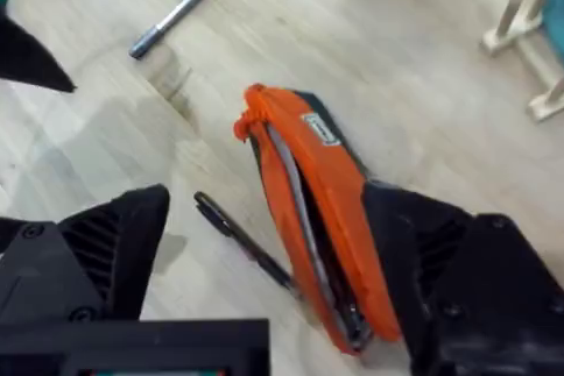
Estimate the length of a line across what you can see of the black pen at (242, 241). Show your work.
Actual size ~ 13.4 cm
Edge pixels: (194, 194), (291, 289)
Size in the image = sqrt((291 - 194)**2 + (289 - 194)**2) = 136 px
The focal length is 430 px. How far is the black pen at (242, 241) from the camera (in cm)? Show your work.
Depth = focal length * actual size / size in the image = 430 * 13.4 / 136 = 42.4 cm
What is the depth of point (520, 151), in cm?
34.8
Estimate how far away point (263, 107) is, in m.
0.330
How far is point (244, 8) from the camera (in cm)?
46.3
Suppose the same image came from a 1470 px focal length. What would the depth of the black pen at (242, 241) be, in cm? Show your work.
Depth = focal length * actual size / size in the image = 1470 * 13.4 / 136 = 144.8 cm
